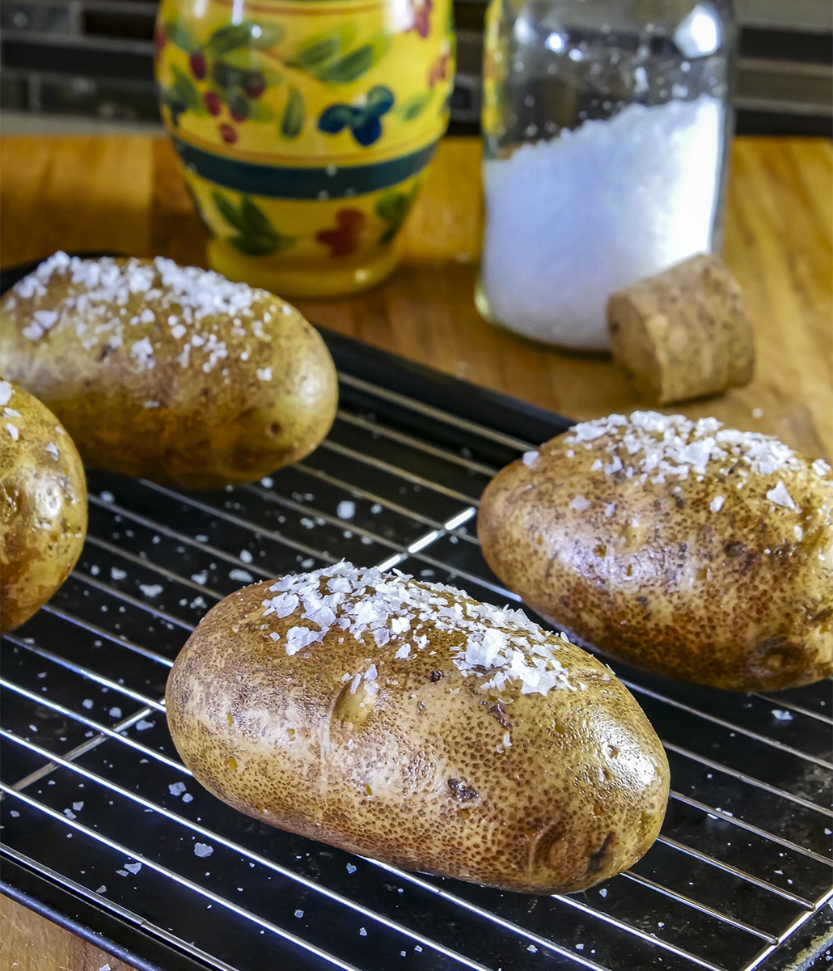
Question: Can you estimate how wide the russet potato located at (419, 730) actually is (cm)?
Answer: 6.6 cm

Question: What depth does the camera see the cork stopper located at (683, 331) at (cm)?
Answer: 67.0 cm

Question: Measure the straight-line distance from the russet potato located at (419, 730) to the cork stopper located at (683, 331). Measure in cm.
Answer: 22.9 cm

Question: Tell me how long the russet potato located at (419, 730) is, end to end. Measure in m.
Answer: 0.120 m

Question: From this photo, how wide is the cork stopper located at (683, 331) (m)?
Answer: 0.045 m

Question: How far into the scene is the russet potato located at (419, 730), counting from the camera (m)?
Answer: 0.487 m

